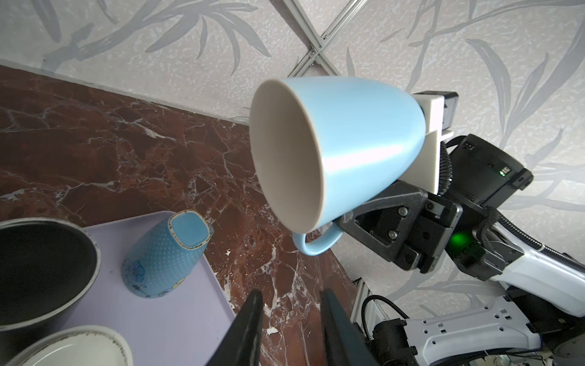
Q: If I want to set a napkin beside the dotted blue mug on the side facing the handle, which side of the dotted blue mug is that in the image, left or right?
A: right
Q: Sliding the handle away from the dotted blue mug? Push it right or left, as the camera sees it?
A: right
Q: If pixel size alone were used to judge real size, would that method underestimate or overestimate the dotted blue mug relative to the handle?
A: underestimate
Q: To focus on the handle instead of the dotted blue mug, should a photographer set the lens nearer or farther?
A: nearer
